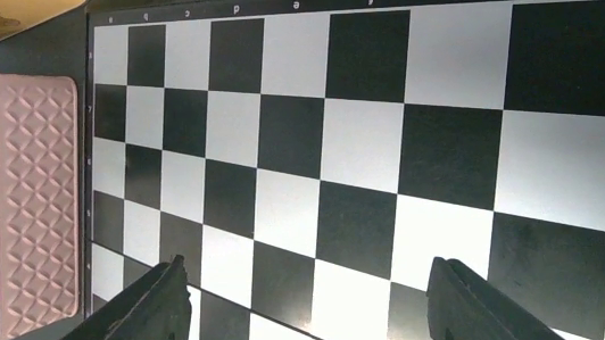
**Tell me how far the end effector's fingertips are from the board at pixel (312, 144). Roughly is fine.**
About 0.08m.

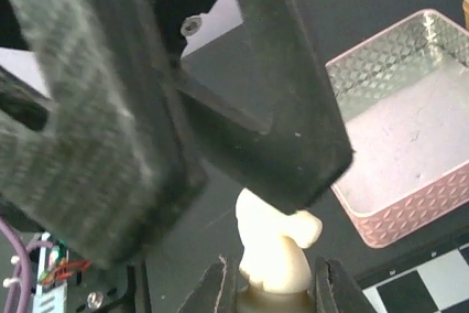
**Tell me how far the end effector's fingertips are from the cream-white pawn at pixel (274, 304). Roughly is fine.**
About 0.01m.

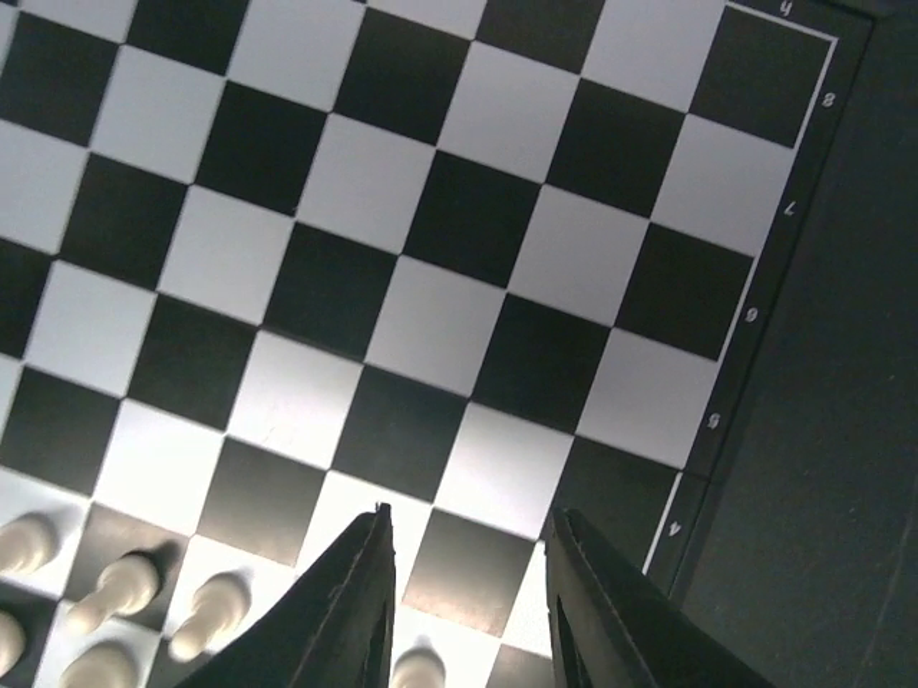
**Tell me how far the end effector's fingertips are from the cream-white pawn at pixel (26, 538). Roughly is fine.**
About 0.14m.

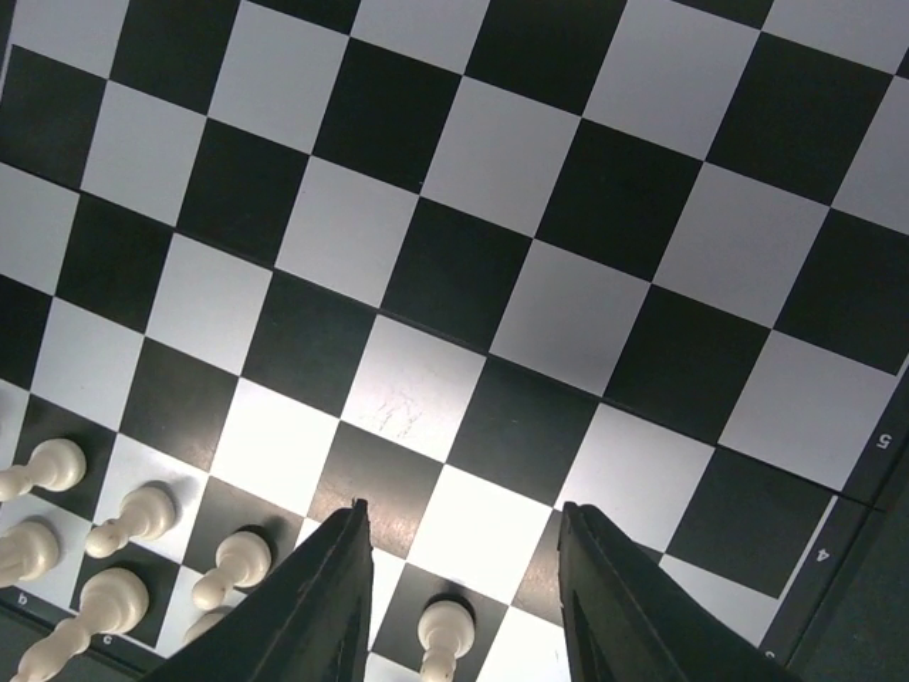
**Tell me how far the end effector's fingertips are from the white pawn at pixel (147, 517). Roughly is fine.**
About 0.11m.

